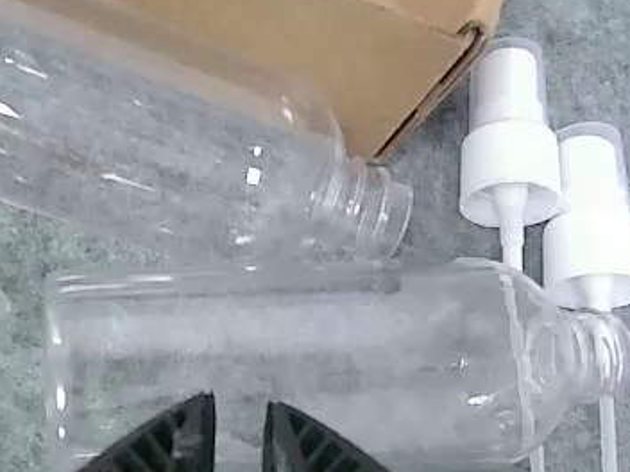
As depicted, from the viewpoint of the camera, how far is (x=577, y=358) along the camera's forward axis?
188 millimetres

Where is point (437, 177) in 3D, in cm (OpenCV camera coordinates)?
(2.9, -1.4, 19.5)

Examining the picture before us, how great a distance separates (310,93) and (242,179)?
0.95 inches

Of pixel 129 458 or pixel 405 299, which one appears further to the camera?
pixel 405 299

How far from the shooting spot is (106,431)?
0.153 metres

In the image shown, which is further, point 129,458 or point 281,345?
point 281,345

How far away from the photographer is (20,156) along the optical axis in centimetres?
16.6

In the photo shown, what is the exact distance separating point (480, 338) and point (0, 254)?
10.5cm

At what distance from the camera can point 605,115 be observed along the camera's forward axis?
217 mm

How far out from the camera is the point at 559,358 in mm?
186

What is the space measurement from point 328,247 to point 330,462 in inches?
2.83

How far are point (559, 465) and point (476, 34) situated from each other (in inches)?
3.72

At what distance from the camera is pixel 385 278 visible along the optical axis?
18.0cm

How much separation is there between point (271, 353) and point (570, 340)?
0.237 ft

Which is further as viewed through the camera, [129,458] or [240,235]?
[240,235]

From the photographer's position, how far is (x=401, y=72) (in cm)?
16.5

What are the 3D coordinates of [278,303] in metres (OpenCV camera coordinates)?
(-0.008, 0.014, 0.171)

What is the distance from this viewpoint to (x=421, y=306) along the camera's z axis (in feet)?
0.595

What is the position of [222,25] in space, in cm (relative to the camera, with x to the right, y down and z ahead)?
(-1.9, -4.3, 17.1)

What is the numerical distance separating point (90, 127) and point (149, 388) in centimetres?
5.6

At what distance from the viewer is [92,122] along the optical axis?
0.171 meters
